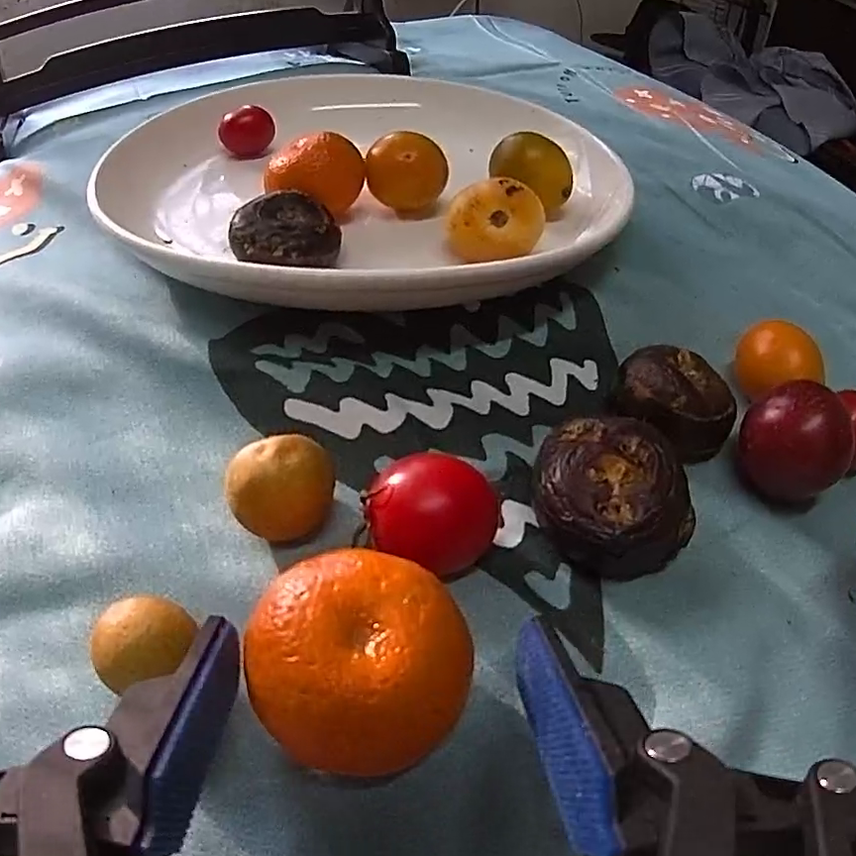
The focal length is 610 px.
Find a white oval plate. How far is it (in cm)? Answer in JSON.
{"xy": [163, 188], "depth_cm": 27.5}
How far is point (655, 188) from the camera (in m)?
0.30
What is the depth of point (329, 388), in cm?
18.4
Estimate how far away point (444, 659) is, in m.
0.10
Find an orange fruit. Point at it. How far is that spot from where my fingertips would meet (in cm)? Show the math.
Where the fingertips would meet: pixel (374, 629), depth ≈ 13.1 cm
Orange fruit: pixel (356, 640), depth ≈ 10.5 cm
Forward = object depth - fingertip depth = 10.5 - 13.1 = -2.6 cm
Right of the fingertips ≈ -0.3 cm
Down from the fingertips ≈ -0.5 cm
Distance = √(forward² + right² + down²) = √((-2.6)² + (-0.3)² + (-0.5)²) = 2.7 cm
